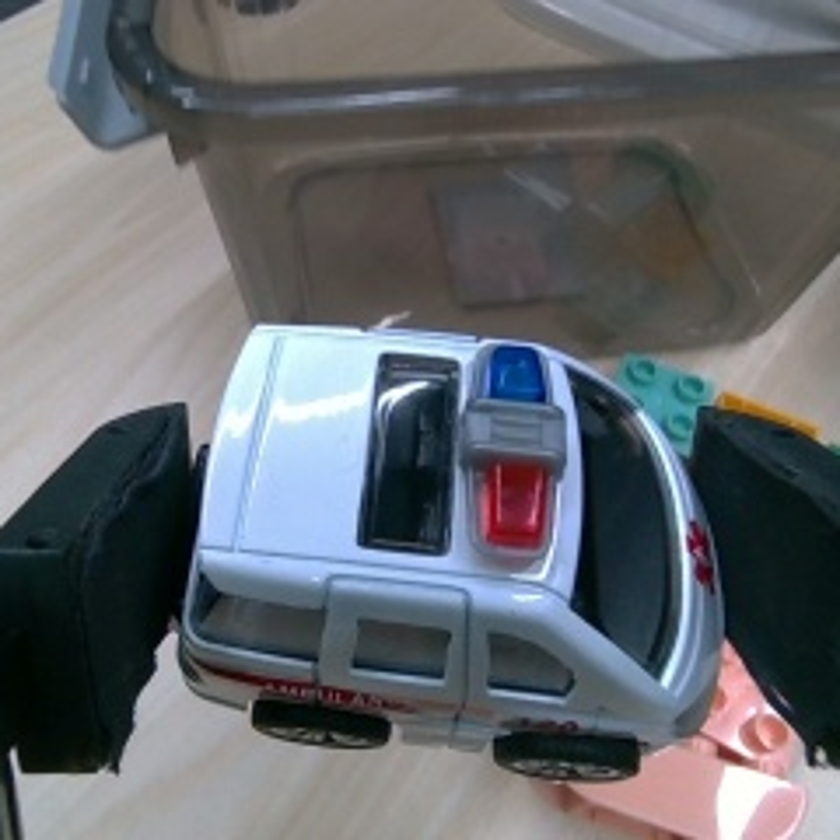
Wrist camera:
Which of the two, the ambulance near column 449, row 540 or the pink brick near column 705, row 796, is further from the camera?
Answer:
The pink brick
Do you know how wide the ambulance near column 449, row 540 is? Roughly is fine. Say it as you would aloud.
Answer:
Fifty-seven millimetres
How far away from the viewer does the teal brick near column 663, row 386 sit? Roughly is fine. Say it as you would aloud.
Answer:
Two hundred fifty-three millimetres
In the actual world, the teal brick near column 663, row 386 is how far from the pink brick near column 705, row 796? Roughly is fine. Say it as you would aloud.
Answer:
One hundred twenty-six millimetres
